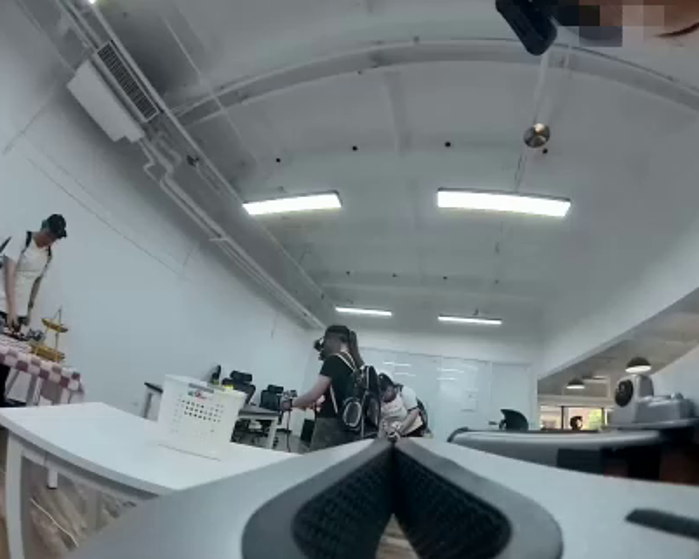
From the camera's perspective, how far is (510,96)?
189.8 cm

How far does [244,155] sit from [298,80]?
142.2cm

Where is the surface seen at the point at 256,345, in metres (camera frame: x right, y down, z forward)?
(-1.842, 1.253, 5.000)

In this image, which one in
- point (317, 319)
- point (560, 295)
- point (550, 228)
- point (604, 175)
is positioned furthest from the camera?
point (317, 319)

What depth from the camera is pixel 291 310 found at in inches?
241.00

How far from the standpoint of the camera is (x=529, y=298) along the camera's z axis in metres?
4.521

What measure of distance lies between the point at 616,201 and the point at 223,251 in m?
5.660

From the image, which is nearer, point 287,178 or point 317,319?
point 287,178

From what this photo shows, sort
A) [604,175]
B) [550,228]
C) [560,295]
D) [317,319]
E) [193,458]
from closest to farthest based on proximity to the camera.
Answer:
[193,458]
[604,175]
[550,228]
[560,295]
[317,319]

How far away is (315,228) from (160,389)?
10.788ft

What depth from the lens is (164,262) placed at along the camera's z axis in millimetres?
3244

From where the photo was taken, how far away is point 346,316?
638.5 cm

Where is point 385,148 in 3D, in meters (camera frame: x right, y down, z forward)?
(0.362, -1.474, 2.826)

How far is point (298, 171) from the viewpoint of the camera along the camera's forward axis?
3.423m

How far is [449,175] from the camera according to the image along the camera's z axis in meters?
2.900

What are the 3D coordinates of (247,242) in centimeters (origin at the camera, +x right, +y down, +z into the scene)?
(-170.7, -62.6, 440.7)

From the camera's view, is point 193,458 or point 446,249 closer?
point 193,458

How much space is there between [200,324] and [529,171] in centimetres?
486.6

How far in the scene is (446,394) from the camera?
4.824 meters

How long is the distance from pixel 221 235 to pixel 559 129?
4112 mm

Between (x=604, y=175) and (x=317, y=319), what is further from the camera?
(x=317, y=319)

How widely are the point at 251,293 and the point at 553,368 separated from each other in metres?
5.895

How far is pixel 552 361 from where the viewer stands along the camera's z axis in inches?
156.30
